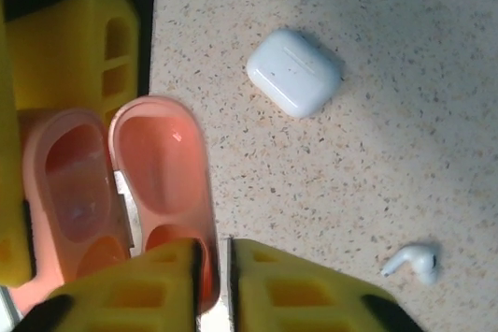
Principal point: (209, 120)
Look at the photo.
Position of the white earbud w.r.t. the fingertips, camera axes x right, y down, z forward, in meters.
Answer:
(0.122, 0.051, 0.124)
